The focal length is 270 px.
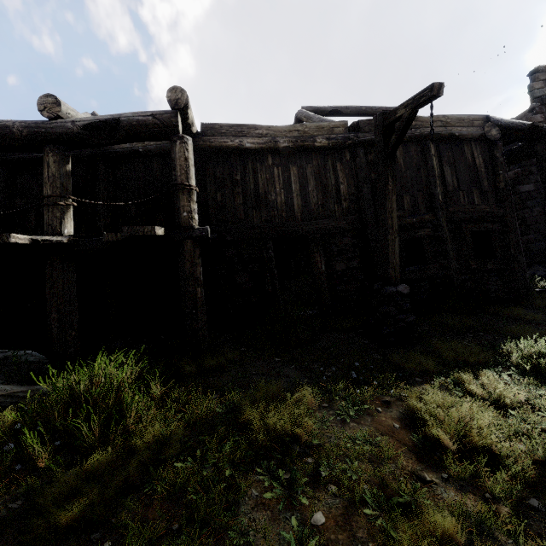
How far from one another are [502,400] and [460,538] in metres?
2.35

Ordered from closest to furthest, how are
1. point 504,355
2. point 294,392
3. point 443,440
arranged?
point 443,440
point 294,392
point 504,355

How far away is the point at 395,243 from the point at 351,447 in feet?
13.8

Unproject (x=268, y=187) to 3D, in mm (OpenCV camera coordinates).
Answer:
(-134, -2446, 7789)

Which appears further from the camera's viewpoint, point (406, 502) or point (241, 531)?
point (406, 502)

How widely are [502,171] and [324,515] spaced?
35.5 ft

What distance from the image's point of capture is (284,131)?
25.9 ft

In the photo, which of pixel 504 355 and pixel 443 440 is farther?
pixel 504 355

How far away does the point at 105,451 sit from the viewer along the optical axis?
268cm

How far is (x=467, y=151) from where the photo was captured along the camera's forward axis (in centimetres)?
873

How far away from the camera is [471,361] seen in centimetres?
479

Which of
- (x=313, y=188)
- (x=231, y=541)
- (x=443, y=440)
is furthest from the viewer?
(x=313, y=188)

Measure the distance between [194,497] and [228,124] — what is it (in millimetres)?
8091

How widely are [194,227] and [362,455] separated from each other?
434 centimetres

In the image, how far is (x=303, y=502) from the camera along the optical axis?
2.33m

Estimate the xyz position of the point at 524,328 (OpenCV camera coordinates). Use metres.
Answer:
(5.74, 1.26, 6.24)

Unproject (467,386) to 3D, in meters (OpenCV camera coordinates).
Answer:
(2.82, 1.66, 3.97)

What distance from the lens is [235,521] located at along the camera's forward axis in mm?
2066

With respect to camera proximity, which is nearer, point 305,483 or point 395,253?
point 305,483

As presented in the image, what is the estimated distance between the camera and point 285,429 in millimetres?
3084

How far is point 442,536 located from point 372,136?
8820mm

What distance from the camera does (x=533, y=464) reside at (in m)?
2.79

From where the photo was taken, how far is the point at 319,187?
8.00m
